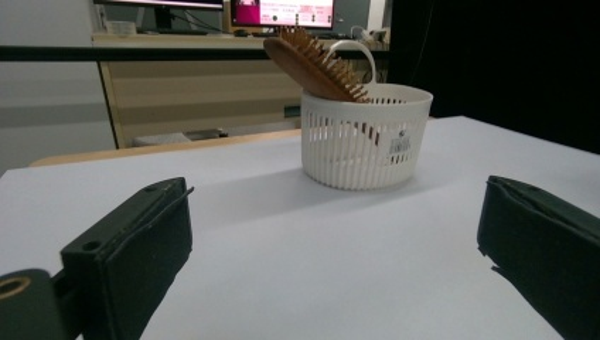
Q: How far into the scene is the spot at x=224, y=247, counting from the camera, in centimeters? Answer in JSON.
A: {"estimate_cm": 25.3}
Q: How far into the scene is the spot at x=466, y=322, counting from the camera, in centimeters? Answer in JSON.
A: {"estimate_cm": 19.4}
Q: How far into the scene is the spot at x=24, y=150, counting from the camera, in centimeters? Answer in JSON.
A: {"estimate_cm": 118.1}
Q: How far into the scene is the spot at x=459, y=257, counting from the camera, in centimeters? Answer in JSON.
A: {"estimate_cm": 25.2}
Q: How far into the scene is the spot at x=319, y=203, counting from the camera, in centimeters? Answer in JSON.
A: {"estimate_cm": 32.5}
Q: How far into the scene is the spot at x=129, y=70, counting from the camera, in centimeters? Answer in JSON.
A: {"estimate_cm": 125.2}
